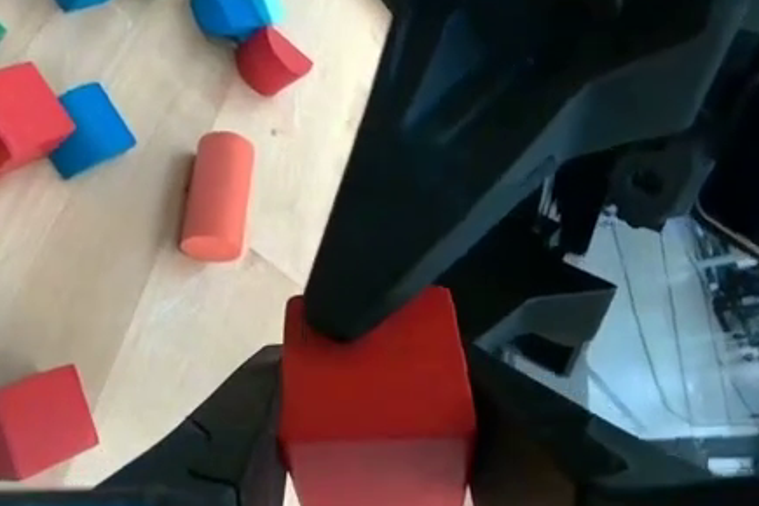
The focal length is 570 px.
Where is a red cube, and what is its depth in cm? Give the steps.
Position in the image: (30, 416)
Opposite edges: (18, 381), (46, 466)
Span in the image = sqrt((46 - 18)**2 + (466 - 381)**2) = 89 px
Real span ~ 2.9 cm
Distance from the camera = focal length * real span / span in the image = 570 * 2.9 / 89 = 18.6 cm
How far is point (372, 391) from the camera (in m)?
0.089
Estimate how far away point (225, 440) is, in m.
0.068
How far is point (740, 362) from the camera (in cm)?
325.0
